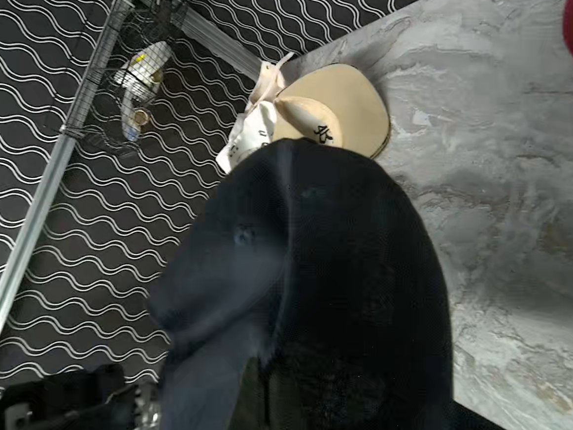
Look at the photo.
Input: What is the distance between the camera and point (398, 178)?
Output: Approximately 50.1 centimeters.
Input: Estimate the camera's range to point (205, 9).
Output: About 77.2 centimeters from the camera.
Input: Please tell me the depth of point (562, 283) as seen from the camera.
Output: Roughly 33.5 centimeters.
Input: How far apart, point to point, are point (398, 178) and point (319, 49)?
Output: Straight line: 40.9 centimeters.
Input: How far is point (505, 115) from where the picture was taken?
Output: About 41.3 centimeters.
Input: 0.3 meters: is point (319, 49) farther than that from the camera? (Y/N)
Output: Y
